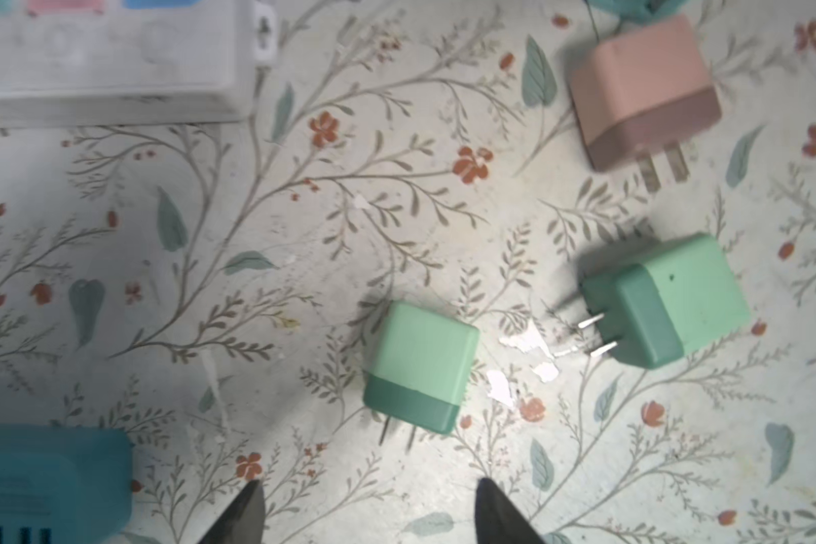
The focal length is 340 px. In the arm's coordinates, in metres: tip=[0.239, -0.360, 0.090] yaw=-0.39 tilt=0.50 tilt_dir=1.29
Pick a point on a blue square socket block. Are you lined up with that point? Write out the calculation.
Blue square socket block: at (1, 497)
Where the gripper would land: (374, 418)
Gap right in the image ≈ -0.162 m
Gap up in the image ≈ -0.025 m
Image right, in the arm's axes = (cos(yaw), sin(yaw)) = (cos(-0.39), sin(-0.39)) = (0.925, -0.380)
Image up, in the arm's axes = (-sin(yaw), cos(yaw)) = (0.380, 0.925)
Move = gap right * image right + gap up * image up = -0.162 * (0.925, -0.380) + (-0.025) * (0.380, 0.925) = (-0.159, 0.038) m
Target = tip + move = (0.239, -0.360) + (-0.159, 0.038) = (0.080, -0.322) m
Distance to move = sqrt((-0.159)^2 + 0.038^2) = 0.163 m
Lined up (within 0.02 m)? 0.163 >= 0.02, so no
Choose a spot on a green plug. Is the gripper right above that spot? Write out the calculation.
Green plug: at (667, 302)
Where the gripper would land: (374, 418)
Gap right in the image ≈ 0.121 m
Gap up in the image ≈ 0.052 m
Image right, in the arm's axes = (cos(yaw), sin(yaw)) = (cos(-0.39), sin(-0.39)) = (0.925, -0.380)
Image up, in the arm's axes = (-sin(yaw), cos(yaw)) = (0.380, 0.925)
Move = gap right * image right + gap up * image up = 0.121 * (0.925, -0.380) + 0.052 * (0.380, 0.925) = (0.132, 0.002) m
Target = tip + move = (0.239, -0.360) + (0.132, 0.002) = (0.371, -0.358) m
Distance to move = sqrt(0.132^2 + 0.002^2) = 0.132 m
Lined up (within 0.02 m)? 0.132 >= 0.02, so no
